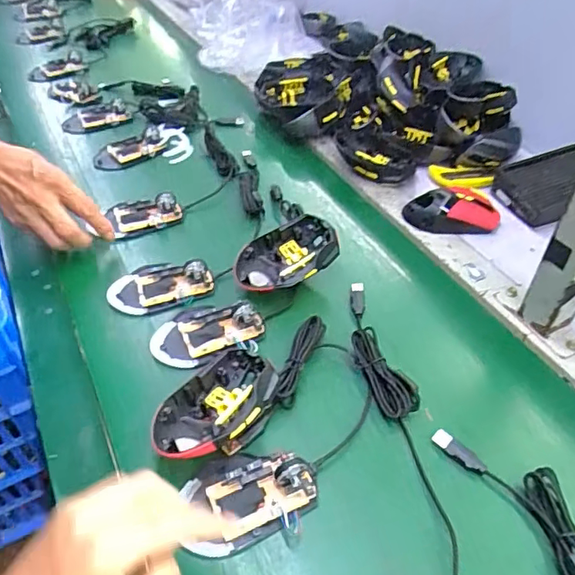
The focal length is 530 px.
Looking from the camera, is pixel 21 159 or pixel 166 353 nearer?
pixel 166 353

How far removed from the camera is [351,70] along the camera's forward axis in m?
0.888

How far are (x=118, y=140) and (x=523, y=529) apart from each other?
714mm

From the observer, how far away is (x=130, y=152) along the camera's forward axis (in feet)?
2.523

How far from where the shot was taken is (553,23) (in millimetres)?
1449

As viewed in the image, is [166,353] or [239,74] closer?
[166,353]

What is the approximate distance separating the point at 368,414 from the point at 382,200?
0.336 metres

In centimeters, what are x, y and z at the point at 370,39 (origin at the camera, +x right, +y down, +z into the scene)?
(14.3, -42.8, 90.7)

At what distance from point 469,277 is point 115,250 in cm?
41.5

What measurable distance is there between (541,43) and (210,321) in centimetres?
145.5

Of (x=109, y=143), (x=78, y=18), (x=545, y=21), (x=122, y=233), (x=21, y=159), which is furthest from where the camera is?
(x=545, y=21)

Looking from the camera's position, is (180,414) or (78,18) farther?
(78,18)

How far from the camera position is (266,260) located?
0.591m

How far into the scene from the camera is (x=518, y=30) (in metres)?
1.464

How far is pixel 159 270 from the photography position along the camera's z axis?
0.589m

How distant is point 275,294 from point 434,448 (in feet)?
0.718

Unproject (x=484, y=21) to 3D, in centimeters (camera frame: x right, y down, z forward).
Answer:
(54.5, -73.4, 145.4)

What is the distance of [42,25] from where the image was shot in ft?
3.670

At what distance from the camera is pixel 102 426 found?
0.455 m

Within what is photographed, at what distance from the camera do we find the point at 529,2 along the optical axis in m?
1.407

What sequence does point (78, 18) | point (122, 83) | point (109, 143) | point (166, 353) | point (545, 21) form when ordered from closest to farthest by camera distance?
point (166, 353)
point (109, 143)
point (122, 83)
point (78, 18)
point (545, 21)

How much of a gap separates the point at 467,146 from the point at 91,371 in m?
0.547

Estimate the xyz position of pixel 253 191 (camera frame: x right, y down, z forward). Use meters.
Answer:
(-0.045, -0.128, 0.703)
